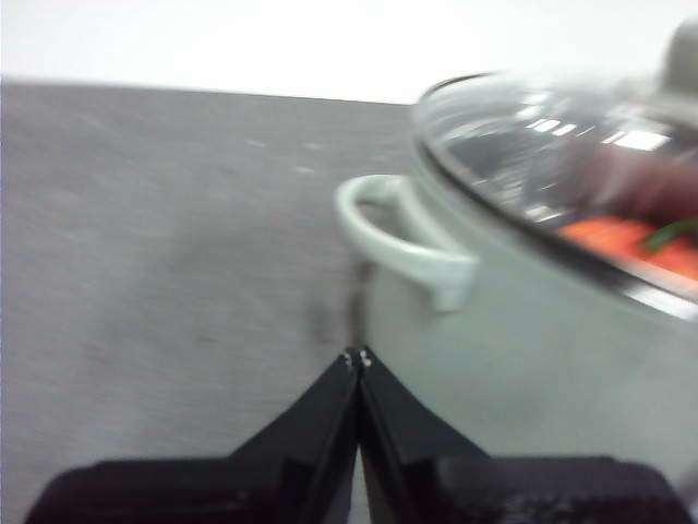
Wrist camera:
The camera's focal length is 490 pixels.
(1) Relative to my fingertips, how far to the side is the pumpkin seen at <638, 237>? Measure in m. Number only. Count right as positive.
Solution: 0.175
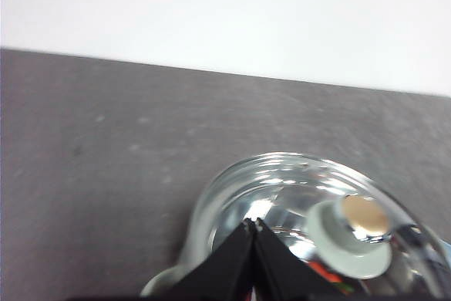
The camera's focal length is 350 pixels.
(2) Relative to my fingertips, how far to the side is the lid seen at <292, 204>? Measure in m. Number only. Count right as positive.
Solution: 0.044
